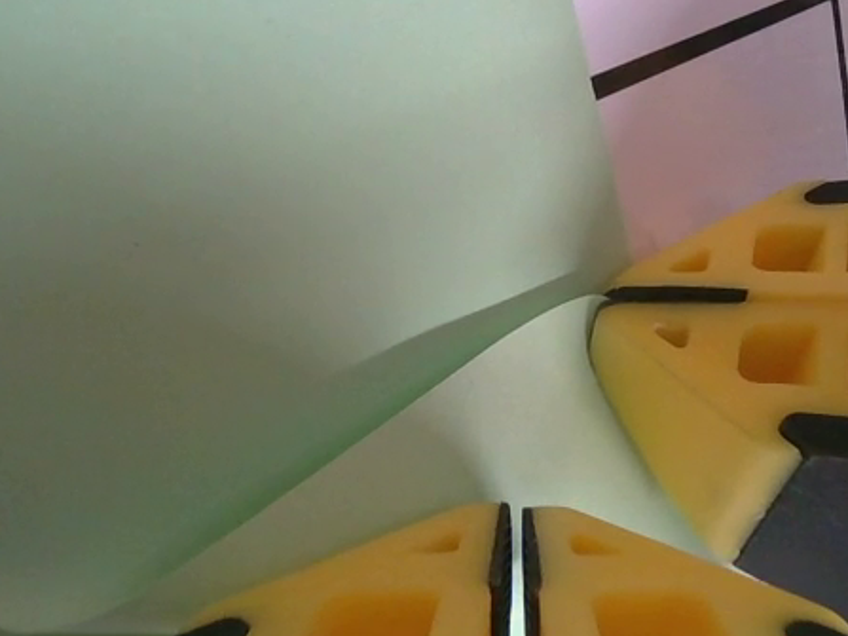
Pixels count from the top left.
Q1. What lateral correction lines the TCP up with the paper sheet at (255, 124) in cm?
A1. 3.0 cm left

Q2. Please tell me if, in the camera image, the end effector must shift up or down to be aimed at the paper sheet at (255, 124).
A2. up

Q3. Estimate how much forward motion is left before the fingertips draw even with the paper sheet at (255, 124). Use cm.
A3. 1.3 cm

